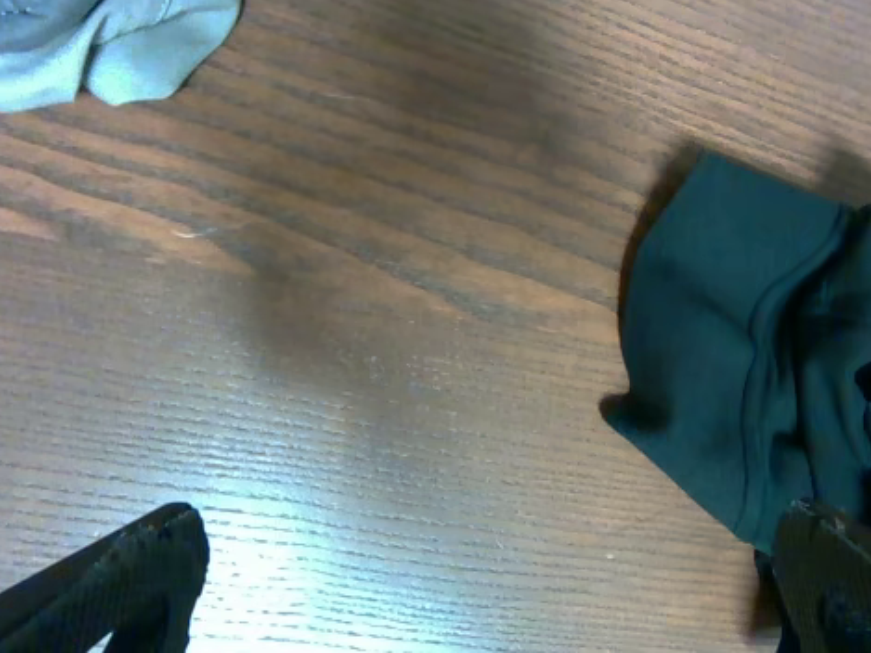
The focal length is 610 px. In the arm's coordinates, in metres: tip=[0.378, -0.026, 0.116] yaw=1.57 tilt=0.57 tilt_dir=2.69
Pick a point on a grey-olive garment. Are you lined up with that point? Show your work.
Grey-olive garment: pixel (156, 28)
Where the gripper would land: (394, 429)
Offset right in the image ≈ -0.080 m
Offset up in the image ≈ 0.130 m
Image right, in the arm's axes = (cos(yaw), sin(yaw)) = (cos(1.57), sin(1.57)) = (0.001, 1.000)
Image up, in the arm's axes = (-sin(yaw), cos(yaw)) = (-1.000, 0.001)
Move = offset right × image right + offset up × image up = -0.080 × (0.001, 1.000) + 0.130 × (-1.000, 0.001) = (-0.130, -0.080) m
Goal = tip + move = (0.378, -0.026) + (-0.130, -0.080) = (0.248, -0.106) m
Distance to move = √((-0.130)² + (-0.080)²) = 0.153 m
Lined up (within 0.02 m)? 0.153 ≥ 0.02, so no
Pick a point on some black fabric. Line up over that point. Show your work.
Black fabric: pixel (845, 383)
Where the gripper would land: (394, 429)
Offset right in the image ≈ 0.175 m
Offset up in the image ≈ 0.018 m
Image right, in the arm's axes = (cos(yaw), sin(yaw)) = (cos(1.57), sin(1.57)) = (0.001, 1.000)
Image up, in the arm's axes = (-sin(yaw), cos(yaw)) = (-1.000, 0.001)
Move = offset right × image right + offset up × image up = 0.175 × (0.001, 1.000) + 0.018 × (-1.000, 0.001) = (-0.018, 0.175) m
Goal = tip + move = (0.378, -0.026) + (-0.018, 0.175) = (0.360, 0.149) m
Distance to move = √((-0.018)² + 0.175²) = 0.176 m
Lined up before moving (within 0.02 m)? 0.176 ≥ 0.02, so no
